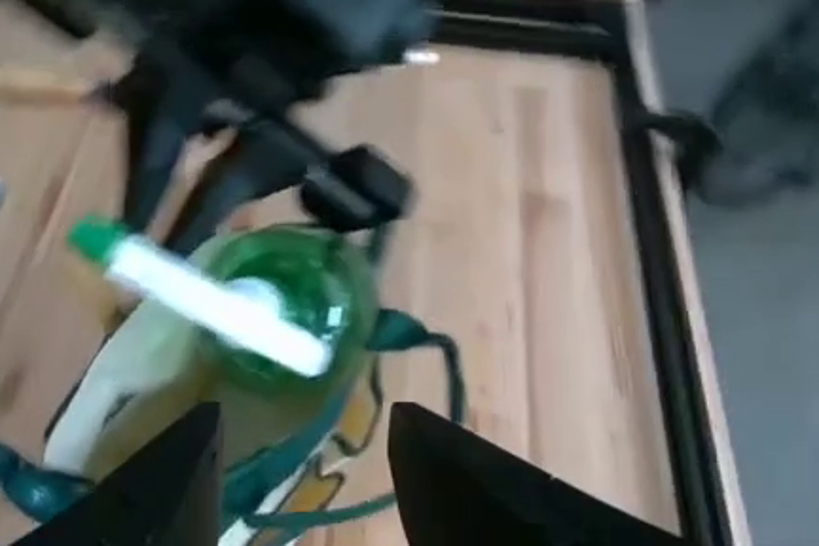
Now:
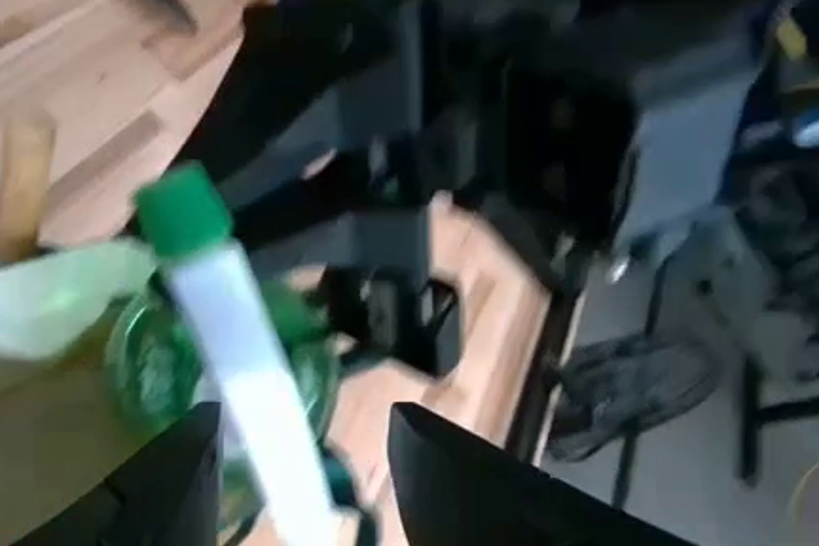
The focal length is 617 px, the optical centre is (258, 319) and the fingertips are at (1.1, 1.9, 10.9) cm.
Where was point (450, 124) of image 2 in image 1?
[242, 73]
